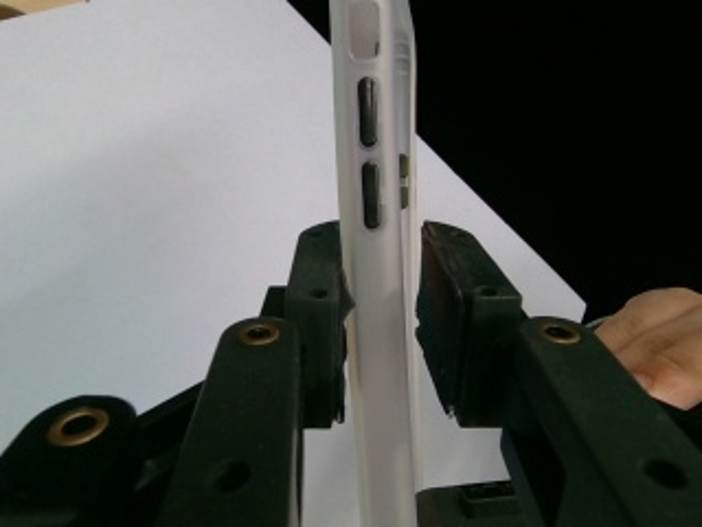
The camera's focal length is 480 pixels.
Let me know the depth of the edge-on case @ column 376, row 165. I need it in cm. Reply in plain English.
Estimated at 9.0 centimeters.

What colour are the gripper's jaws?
Black

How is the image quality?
The image is a bit soft and grainy, but the main objects are clear.

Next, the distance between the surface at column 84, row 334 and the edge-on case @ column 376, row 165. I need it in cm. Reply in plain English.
Estimated: 22.9 centimeters.

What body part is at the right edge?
Hand

